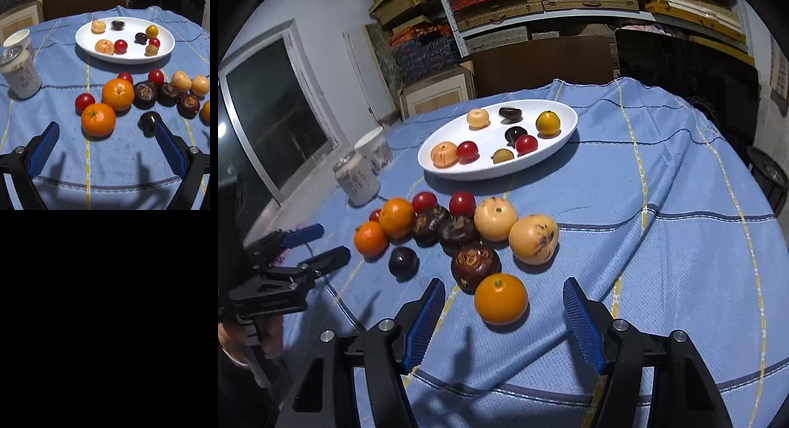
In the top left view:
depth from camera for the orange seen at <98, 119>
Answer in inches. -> The orange seen at <98, 119> sits about 6in away.
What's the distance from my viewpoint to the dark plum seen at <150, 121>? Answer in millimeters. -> Looks like 161mm.
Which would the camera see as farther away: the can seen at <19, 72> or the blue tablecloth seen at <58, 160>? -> I'd go with the can.
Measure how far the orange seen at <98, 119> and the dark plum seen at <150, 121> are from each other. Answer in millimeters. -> Best guess: 68mm.
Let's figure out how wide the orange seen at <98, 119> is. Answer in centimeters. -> Close to 4cm.
